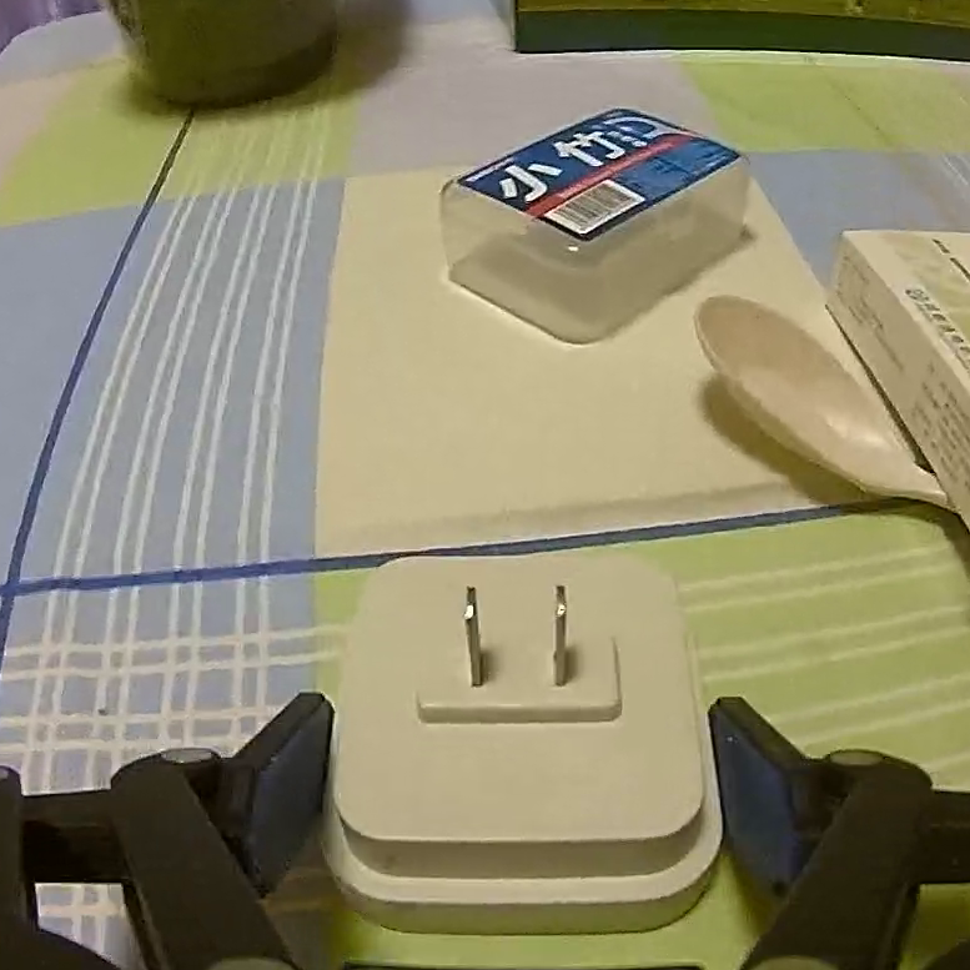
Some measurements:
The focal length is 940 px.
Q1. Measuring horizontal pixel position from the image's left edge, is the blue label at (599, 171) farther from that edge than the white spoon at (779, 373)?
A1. no

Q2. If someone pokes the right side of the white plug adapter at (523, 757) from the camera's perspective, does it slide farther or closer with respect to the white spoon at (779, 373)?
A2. farther

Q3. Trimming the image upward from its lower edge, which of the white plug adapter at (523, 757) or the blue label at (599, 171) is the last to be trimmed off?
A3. the blue label

